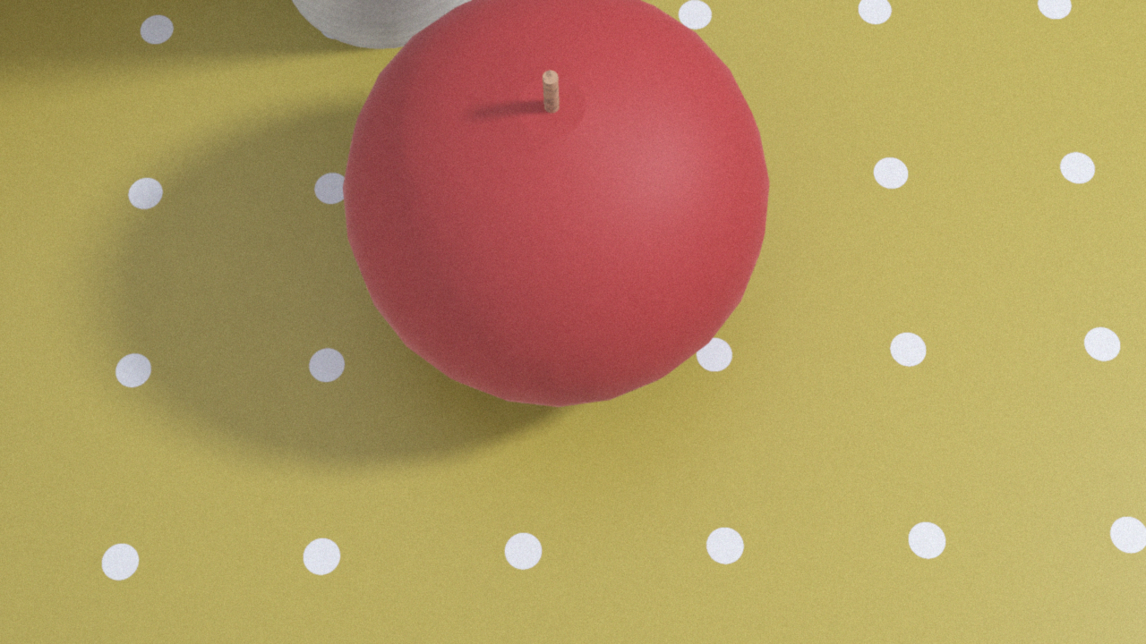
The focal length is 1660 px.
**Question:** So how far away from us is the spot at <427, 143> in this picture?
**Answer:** 27.9 centimeters

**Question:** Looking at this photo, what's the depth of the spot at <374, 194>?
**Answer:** 28.6 centimeters

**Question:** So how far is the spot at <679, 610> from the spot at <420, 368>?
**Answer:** 7.1 centimeters

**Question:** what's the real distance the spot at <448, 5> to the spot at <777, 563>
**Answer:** 13.6 centimeters

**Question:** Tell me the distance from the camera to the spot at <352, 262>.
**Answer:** 34.5 centimeters

